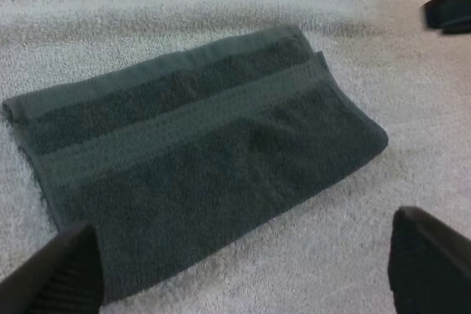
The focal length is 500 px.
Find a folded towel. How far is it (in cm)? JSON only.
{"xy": [195, 159], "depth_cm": 38.1}
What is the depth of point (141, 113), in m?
0.374
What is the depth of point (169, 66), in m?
0.400
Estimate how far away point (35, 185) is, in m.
0.323
